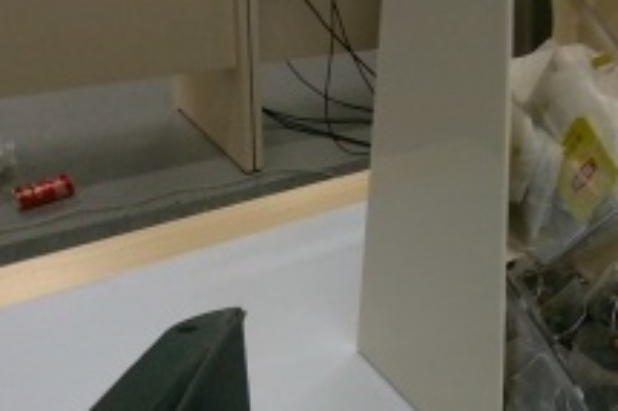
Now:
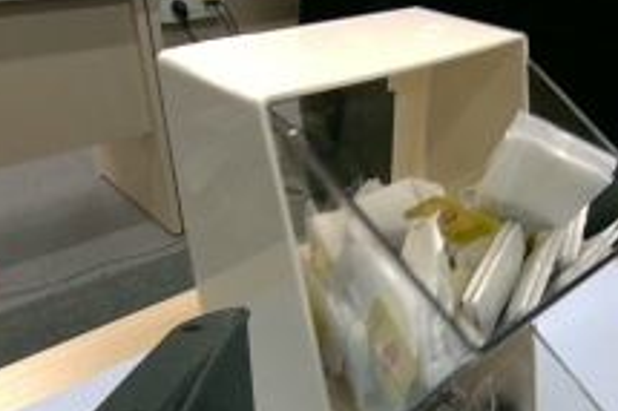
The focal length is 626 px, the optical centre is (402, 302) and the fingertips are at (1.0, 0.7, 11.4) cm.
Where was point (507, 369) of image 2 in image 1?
out of view
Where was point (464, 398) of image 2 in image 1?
[591, 280]
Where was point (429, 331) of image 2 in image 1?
out of view
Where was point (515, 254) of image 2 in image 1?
out of view
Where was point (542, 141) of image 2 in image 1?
out of view
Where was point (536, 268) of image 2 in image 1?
out of view
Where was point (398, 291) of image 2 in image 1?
[606, 110]
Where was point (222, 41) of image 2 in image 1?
out of view
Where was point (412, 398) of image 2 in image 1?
[598, 216]
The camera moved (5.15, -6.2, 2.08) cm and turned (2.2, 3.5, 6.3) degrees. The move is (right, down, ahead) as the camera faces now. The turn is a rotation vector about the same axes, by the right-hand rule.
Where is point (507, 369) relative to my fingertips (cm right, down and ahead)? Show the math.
Same point in image 1: out of view, so can't triangulate
Depth by eye ≈ 34.0 cm
Right of the camera = (x − centre x) × depth / focal length = (507 − 402) × 34.0 / 626 = 5.7 cm
Down from the camera = (y − centre y) × depth / focal length = (369 − 302) × 34.0 / 626 = 3.6 cm
From the fingertips = (right, down, depth) − fingertips = (5.7, 3.6, 34.0) − (1.0, 0.7, 11.4) = (4.7, 2.9, 22.6) cm
Between the fingers? no
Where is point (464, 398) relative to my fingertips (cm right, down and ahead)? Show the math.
Same point in image 1: (591, 280)
Lens distortion: small
Corrected for the turn = (591, 280) rotated by (-2.2, -3.5, -6.3) degrees = (548, 286)
Parallax in y = 286 − 398 = -112 px
Pixels from centre = 286 − 302 = -16 px
Depth = (focal length × move down − pixels from centre × move ahead) / parallax = (626 × (-6.2) − (-16) × 2.08) / (-112) = (-3881.2 − (-33.28)) / (-112) = -3847.92 / (-112) = 34.4 cm
Right of the camera = (x − centre x) × depth / focal length = (464 − 402) × 34.4 / 626 = 3.4 cm
Down from the camera = (y − centre y) × depth / focal length = (398 − 302) × 34.4 / 626 = 5.3 cm
From the fingertips = (right, down, depth) − fingertips = (3.4, 5.3, 34.4) − (1.0, 0.7, 11.4) = (2.4, 4.6, 23.0) cm
Between the fingers? no
